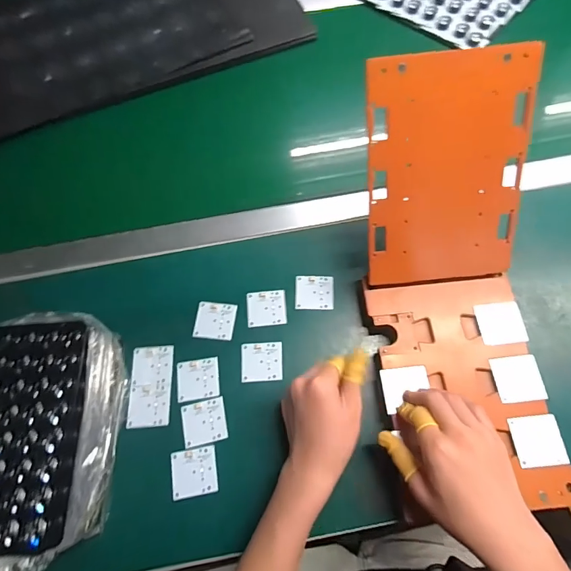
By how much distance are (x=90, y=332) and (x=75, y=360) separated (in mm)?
31

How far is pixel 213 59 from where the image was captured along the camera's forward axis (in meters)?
0.63

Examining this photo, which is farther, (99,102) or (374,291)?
(99,102)

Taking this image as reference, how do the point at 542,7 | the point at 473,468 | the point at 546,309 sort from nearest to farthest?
the point at 473,468
the point at 546,309
the point at 542,7

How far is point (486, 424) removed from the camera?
0.34 meters

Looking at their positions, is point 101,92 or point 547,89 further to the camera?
point 547,89

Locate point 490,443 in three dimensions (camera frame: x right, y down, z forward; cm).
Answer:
(17.6, 13.4, 32.9)

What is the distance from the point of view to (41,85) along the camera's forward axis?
61.8cm

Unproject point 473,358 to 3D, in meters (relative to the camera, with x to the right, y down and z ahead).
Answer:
(0.205, 0.078, 0.413)

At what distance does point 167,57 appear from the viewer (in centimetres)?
61.4

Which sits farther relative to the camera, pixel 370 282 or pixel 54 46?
pixel 54 46

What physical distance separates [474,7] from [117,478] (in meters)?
0.88

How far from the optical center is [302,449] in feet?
1.18

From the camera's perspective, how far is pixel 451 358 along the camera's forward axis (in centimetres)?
41.6

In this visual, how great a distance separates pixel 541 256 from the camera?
505 mm

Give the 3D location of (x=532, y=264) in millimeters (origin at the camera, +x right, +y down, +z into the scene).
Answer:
(333, -29, 500)

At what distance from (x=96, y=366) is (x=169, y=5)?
0.64 m

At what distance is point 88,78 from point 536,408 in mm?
796

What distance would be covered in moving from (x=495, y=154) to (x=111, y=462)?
1.672ft

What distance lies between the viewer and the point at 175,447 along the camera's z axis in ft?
1.43

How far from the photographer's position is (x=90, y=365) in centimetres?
39.9

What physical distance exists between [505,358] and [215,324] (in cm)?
33.3

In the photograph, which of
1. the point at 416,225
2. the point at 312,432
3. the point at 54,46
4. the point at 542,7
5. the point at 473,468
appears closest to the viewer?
the point at 473,468
